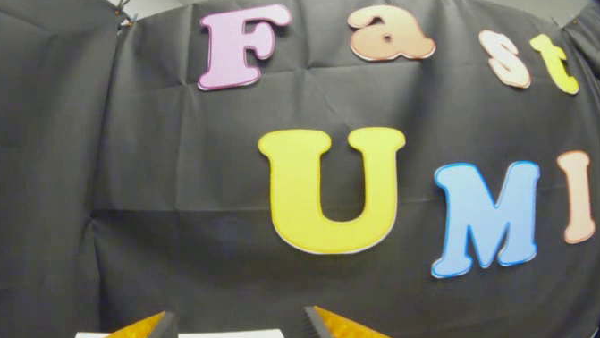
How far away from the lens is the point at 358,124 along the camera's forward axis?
28.69 inches

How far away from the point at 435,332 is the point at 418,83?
2.529 feet

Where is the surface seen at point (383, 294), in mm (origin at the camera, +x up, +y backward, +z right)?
(-350, -641, 227)

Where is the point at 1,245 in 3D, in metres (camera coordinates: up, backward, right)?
(-0.198, -0.362, -0.682)

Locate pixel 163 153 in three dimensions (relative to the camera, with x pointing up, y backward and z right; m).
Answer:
(0.055, -0.743, -0.386)

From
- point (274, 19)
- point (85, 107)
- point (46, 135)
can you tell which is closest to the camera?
point (46, 135)

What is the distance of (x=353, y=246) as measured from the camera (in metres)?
0.661

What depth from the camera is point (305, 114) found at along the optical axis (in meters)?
0.750

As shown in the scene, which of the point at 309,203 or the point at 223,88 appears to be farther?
the point at 223,88

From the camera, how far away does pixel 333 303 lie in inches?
25.28

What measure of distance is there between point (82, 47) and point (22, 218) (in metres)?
0.680

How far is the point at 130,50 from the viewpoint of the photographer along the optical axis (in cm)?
85.7

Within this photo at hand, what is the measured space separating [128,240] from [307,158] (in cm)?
56.6

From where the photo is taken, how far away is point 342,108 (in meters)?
0.745

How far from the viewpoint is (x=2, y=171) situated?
0.401m

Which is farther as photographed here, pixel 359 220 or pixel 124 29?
pixel 124 29

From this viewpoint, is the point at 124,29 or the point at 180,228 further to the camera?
the point at 124,29

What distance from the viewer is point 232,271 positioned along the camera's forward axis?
663 mm

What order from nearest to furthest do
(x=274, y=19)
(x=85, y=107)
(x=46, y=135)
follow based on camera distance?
(x=46, y=135), (x=85, y=107), (x=274, y=19)

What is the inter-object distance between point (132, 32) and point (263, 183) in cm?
88.6

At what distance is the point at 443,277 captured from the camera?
2.081ft

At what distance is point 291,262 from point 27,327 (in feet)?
2.425

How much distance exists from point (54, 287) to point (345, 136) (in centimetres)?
91.3
